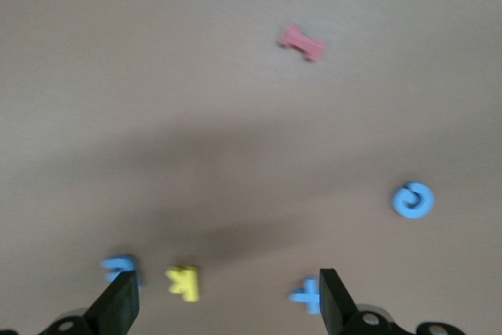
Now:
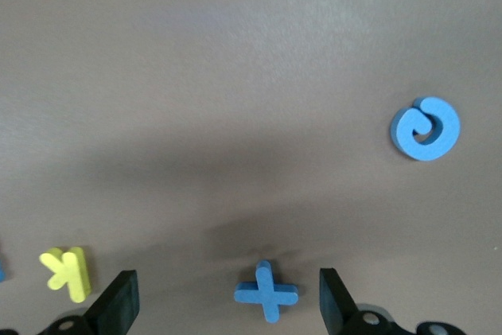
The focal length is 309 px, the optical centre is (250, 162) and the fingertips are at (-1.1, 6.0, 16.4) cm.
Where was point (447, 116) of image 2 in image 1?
[426, 195]
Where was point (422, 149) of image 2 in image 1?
[408, 211]
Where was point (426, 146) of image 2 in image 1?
[412, 210]
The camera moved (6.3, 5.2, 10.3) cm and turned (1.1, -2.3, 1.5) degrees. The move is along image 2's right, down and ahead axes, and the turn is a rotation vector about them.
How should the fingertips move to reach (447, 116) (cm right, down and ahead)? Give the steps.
Same point in image 1: (426, 195)
Lens distortion: small
Corrected for the turn = (426, 195) rotated by (-1.1, 2.3, -1.5) degrees = (444, 197)
Disparity in y = 197 − 116 = 81 px
Pixels from centre = 197 − 162 = 35 px
Depth = (focal length × move down − pixels from centre × move ahead) / disparity = (309 × 5.2 − 35 × 10.3) / 81 = (1606.8 − 360.5) / 81 = 1246.3 / 81 = 15.4 cm
Right of the camera ≈ 10.0 cm
Down from the camera ≈ -2.3 cm
From the fingertips = (right, down, depth) − fingertips = (10.0, -2.3, 15.4) − (-1.1, 6.0, 16.4) = (11.1, -8.3, -1.0) cm
Would closing now pinch that exact spot? no
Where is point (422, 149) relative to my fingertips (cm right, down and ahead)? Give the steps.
Same point in image 1: (408, 211)
Lens distortion: small
Corrected for the turn = (408, 211) rotated by (-1.1, 2.3, -1.5) degrees = (426, 214)
Disparity in y = 214 − 149 = 65 px
Pixels from centre = 214 − 162 = 52 px
Depth = (focal length × move down − pixels from centre × move ahead) / disparity = (309 × 5.2 − 52 × 10.3) / 65 = (1606.8 − 535.6) / 65 = 1071.2 / 65 = 16.5 cm
Right of the camera = (x − centre x) × depth / focal length = (422 − 250) × 16.5 / 309 = 9.2 cm
Down from the camera = (y − centre y) × depth / focal length = (149 − 162) × 16.5 / 309 = -0.7 cm
From the fingertips = (right, down, depth) − fingertips = (9.2, -0.7, 16.5) − (-1.1, 6.0, 16.4) = (10.3, -6.7, 0.1) cm
Would closing now pinch that exact spot? no
